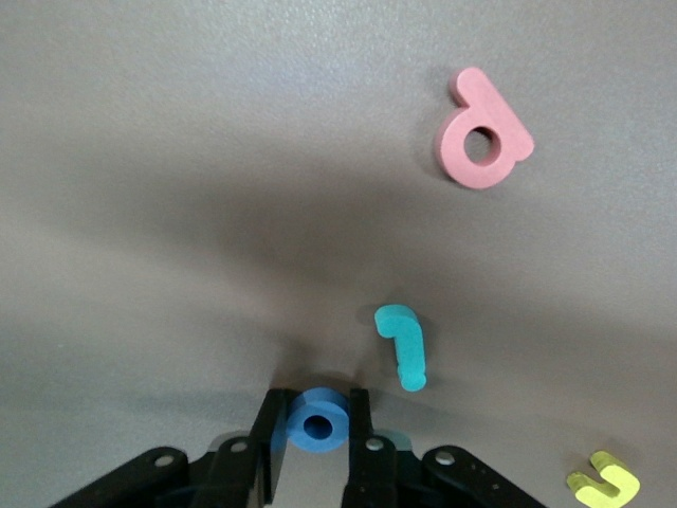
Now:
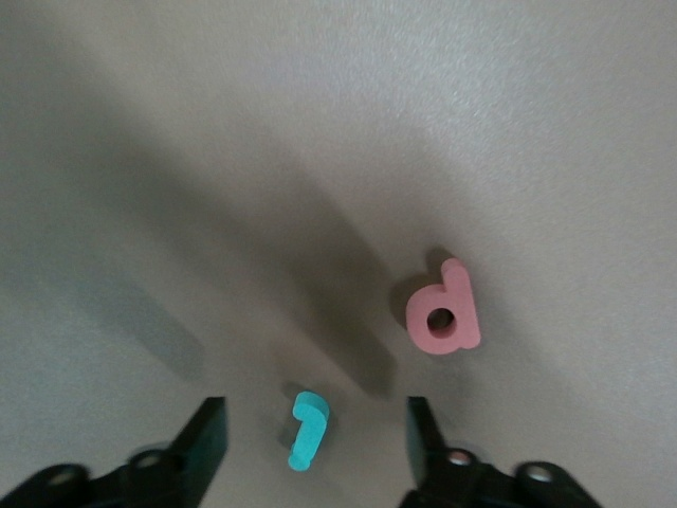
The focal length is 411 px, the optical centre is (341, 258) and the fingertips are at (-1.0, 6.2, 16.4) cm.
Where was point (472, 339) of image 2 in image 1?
[524, 144]
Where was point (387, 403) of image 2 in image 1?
[469, 272]
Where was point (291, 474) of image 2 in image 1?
[413, 398]
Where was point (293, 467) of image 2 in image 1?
[410, 389]
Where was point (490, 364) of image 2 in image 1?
[557, 167]
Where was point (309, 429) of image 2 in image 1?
[405, 341]
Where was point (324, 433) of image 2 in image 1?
[422, 337]
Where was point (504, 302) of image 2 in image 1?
[537, 86]
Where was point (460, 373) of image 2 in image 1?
[528, 194]
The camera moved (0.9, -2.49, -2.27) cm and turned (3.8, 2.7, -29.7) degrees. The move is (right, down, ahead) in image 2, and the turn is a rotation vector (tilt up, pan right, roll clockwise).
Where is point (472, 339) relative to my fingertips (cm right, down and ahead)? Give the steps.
Same point in image 1: (524, 144)
Lens distortion: small
Corrected for the turn = (524, 144) rotated by (-3.8, -2.7, 29.7) degrees = (525, 271)
Shift in y = 271 - 339 = -68 px
Pixels from centre = 271 - 258 = 13 px
Depth = (focal length * move down - pixels from centre * move ahead) / shift = (411 * (-2.49) - 13 * (-2.27)) / (-68) = (-1023.39 - (-29.51)) / (-68) = -993.88 / (-68) = 14.6 cm
Right of the camera = (x - centre x) * depth / focal length = (472 - 341) * 14.6 / 411 = 4.7 cm
Down from the camera = (y - centre y) * depth / focal length = (339 - 258) * 14.6 / 411 = 2.9 cm
Offset = (right, down, depth) - fingertips = (4.7, 2.9, 14.6) - (-1.0, 6.2, 16.4) = (5.7, -3.3, -1.8) cm
Between the fingers? no
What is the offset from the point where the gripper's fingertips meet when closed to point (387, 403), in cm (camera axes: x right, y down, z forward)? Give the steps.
Same point in image 1: (469, 272)
Lens distortion: small
Corrected for the turn = (469, 272) rotated by (-3.8, -2.7, 29.7) degrees = (420, 355)
Shift in y = 355 - 403 = -48 px
Pixels from centre = 355 - 258 = 97 px
Depth = (focal length * move down - pixels from centre * move ahead) / shift = (411 * (-2.49) - 97 * (-2.27)) / (-48) = (-1023.39 - (-220.19)) / (-48) = -803.2 / (-48) = 16.7 cm
Right of the camera = (x - centre x) * depth / focal length = (387 - 341) * 16.7 / 411 = 1.9 cm
Down from the camera = (y - centre y) * depth / focal length = (403 - 258) * 16.7 / 411 = 5.9 cm
Offset = (right, down, depth) - fingertips = (1.9, 5.9, 16.7) - (-1.0, 6.2, 16.4) = (2.9, -0.3, 0.3) cm
Between the fingers? maybe
